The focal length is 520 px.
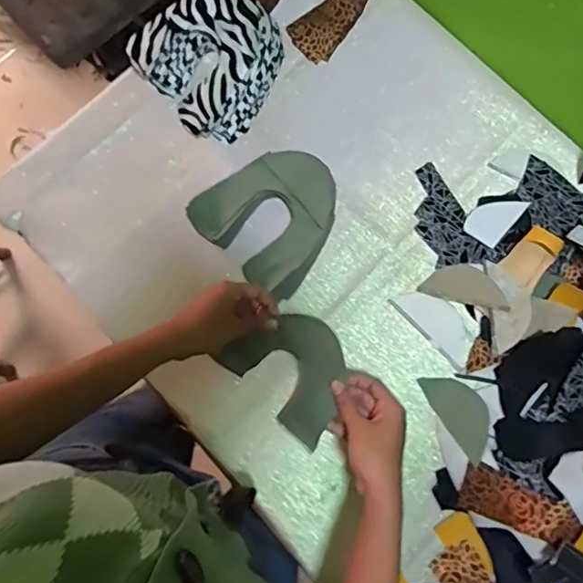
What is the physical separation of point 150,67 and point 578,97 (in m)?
0.516

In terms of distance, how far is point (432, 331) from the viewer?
647mm

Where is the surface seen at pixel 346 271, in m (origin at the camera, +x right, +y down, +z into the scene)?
(0.069, -0.027, 0.657)

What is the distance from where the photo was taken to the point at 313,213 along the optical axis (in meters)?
0.631

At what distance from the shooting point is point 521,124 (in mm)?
664

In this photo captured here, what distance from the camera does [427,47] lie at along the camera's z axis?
2.255ft

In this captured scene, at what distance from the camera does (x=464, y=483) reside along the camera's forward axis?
607 millimetres

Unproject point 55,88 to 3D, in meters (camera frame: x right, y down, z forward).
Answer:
(-0.707, -0.609, 1.521)

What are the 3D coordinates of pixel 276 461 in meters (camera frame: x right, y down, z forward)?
(-0.016, 0.194, 0.641)

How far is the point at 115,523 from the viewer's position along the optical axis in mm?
285

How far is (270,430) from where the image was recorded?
0.642 meters

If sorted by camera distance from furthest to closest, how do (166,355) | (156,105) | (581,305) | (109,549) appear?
(156,105)
(581,305)
(166,355)
(109,549)

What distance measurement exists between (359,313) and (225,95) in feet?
1.045

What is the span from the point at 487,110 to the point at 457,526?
0.513 m

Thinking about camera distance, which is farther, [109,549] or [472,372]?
[472,372]

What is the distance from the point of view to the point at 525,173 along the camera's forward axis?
647 millimetres

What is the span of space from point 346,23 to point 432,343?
43.8 cm

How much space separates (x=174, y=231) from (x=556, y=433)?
1.666 feet

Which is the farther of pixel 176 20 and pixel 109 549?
pixel 176 20

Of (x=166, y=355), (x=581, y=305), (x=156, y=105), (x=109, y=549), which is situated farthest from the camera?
(x=156, y=105)

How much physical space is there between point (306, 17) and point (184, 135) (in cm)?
23.2

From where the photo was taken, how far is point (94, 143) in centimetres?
68.6
